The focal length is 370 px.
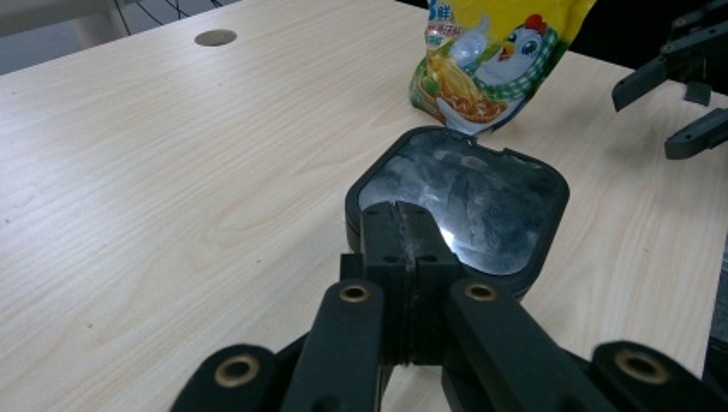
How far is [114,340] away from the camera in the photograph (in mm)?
190

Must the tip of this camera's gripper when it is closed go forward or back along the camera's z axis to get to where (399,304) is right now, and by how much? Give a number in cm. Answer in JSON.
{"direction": "back", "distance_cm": 3.3}

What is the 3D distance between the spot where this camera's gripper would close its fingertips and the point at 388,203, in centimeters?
1.2

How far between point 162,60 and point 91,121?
11.9 cm

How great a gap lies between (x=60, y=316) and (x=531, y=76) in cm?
32.9

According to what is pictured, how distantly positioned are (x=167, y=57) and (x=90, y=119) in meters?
0.124

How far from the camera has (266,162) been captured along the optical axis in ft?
0.947

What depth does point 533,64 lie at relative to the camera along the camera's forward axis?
0.857 feet

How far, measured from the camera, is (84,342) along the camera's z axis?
0.618 ft

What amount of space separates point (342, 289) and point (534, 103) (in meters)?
0.351

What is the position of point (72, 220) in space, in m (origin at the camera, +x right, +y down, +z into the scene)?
(-0.192, 0.009, 0.243)

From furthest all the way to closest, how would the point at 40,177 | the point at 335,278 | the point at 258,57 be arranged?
1. the point at 258,57
2. the point at 40,177
3. the point at 335,278

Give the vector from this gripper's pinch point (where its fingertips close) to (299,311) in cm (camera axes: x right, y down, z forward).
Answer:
(-4.5, 5.0, 9.0)

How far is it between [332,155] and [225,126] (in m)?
0.102

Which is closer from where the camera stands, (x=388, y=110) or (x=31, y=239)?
(x=31, y=239)

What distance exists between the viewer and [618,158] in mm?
302

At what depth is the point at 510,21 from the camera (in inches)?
9.87

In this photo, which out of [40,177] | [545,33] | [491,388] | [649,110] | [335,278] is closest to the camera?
[491,388]

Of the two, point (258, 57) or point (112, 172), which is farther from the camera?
point (258, 57)

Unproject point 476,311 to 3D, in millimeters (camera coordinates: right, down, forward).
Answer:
(20, 19, 66)

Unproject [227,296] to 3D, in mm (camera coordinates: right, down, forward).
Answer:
(-77, 50, 209)

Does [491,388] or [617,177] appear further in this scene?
[617,177]

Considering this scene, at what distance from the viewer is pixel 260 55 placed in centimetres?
41.5

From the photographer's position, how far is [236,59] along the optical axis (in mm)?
410

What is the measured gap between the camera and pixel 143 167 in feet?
0.926

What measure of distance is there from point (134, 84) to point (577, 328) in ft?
1.388

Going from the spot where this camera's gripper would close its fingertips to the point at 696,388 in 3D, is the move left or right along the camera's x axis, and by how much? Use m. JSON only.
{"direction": "right", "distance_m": 0.037}
